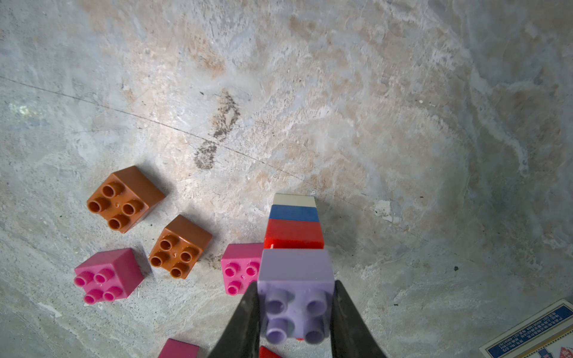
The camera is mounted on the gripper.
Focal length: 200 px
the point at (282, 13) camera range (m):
0.12
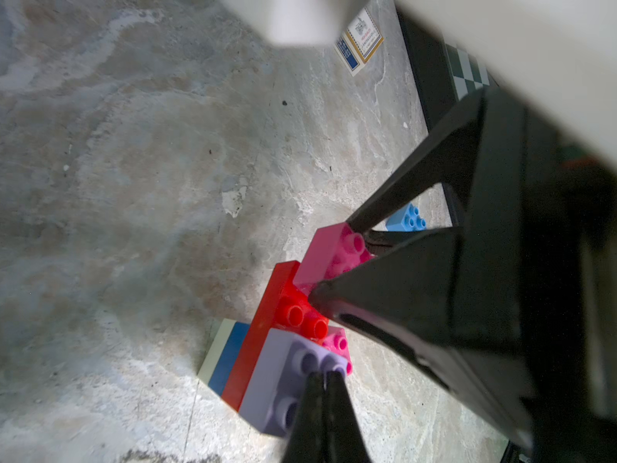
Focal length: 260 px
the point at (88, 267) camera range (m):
0.13
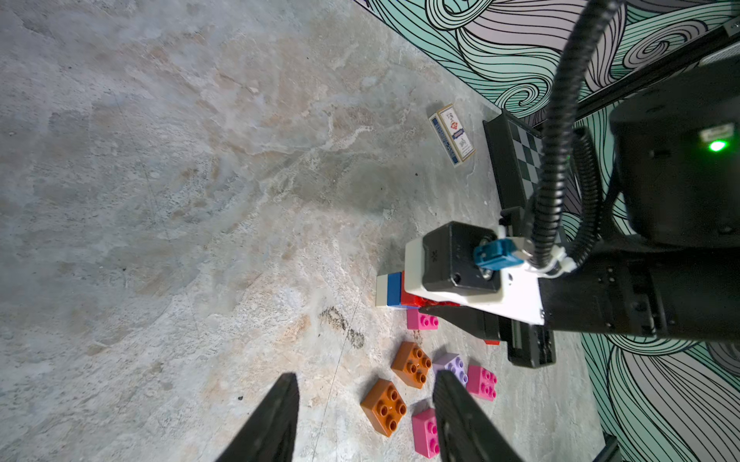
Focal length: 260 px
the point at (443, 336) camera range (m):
0.34
